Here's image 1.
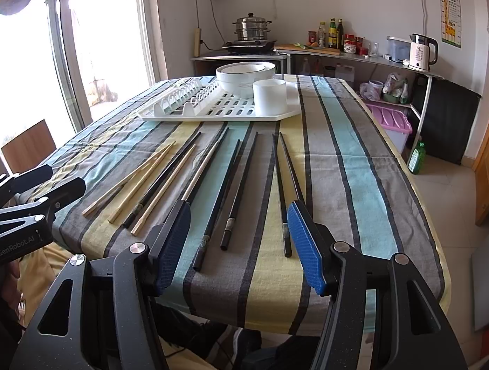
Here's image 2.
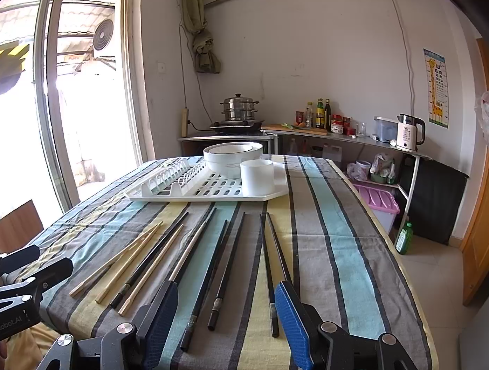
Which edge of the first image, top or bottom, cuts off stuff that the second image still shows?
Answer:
top
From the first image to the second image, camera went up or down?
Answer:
up
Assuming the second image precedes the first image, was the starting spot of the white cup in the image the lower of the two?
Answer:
yes
